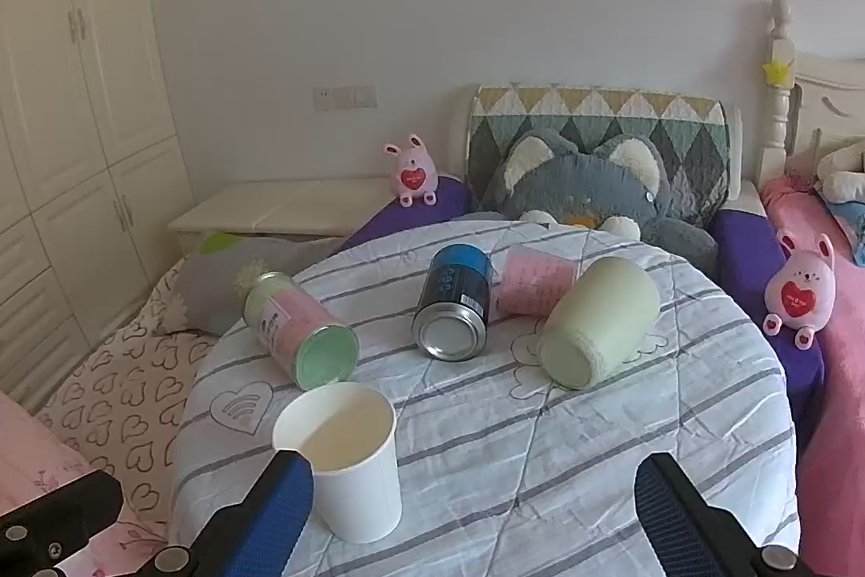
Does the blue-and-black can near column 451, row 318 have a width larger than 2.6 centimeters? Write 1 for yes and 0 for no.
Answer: 1
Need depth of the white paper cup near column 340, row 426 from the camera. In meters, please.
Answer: 0.284 meters
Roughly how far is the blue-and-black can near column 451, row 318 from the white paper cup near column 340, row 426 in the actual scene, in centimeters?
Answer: 15.4 centimeters
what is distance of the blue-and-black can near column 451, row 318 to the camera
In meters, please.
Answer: 0.409 meters
